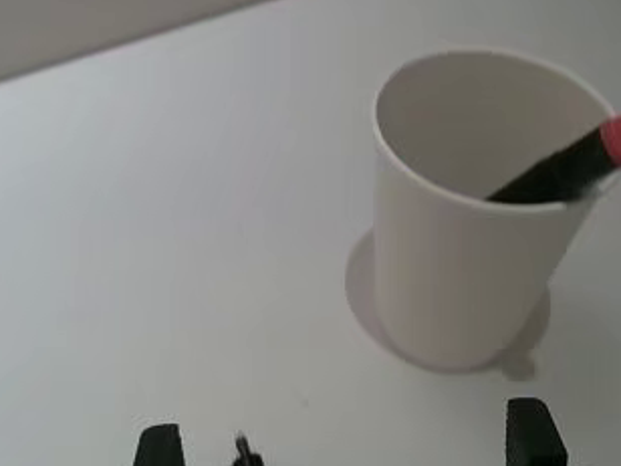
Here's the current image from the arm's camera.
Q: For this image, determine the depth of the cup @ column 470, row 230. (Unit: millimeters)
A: 253 mm
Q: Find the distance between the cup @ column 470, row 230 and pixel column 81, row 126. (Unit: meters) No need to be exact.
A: 0.25 m
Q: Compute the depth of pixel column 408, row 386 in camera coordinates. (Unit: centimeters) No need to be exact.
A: 33 cm
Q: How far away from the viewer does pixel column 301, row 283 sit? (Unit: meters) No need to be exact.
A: 0.36 m
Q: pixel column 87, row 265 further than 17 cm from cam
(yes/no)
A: yes
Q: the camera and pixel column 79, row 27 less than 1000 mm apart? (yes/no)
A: yes
